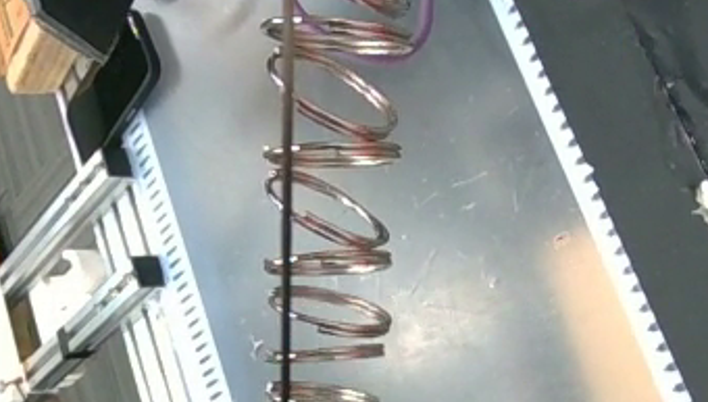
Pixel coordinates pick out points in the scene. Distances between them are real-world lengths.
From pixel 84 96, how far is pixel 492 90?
1.504 ft

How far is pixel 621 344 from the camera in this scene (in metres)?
0.478

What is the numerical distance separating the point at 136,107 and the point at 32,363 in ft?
0.982

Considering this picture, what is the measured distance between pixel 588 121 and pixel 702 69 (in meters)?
0.063

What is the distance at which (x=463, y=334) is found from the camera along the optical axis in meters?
0.549

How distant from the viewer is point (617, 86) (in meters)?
0.487

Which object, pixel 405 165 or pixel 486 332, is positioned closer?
pixel 486 332

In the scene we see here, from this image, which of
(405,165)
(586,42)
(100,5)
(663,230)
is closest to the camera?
(100,5)

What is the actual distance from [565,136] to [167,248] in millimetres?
384

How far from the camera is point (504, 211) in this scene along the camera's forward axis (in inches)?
20.96

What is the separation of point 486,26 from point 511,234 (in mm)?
122

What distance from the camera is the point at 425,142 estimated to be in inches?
22.65

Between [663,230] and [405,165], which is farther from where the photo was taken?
[405,165]

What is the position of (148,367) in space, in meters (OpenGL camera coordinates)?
(-0.184, -0.149, -0.783)

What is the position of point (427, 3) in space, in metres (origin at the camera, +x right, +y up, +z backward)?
(0.044, 0.120, -0.577)

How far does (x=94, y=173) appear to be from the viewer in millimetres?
808

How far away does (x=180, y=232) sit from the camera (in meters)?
0.752

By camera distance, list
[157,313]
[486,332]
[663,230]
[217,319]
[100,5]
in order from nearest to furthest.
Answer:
[100,5] → [663,230] → [486,332] → [217,319] → [157,313]

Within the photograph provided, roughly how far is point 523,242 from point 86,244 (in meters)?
0.490

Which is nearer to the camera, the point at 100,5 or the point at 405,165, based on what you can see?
the point at 100,5

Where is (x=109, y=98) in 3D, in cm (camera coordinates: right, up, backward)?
(-22.2, 9.1, -81.9)

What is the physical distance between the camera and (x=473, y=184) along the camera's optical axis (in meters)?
0.549

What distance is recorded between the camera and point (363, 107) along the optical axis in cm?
61.1
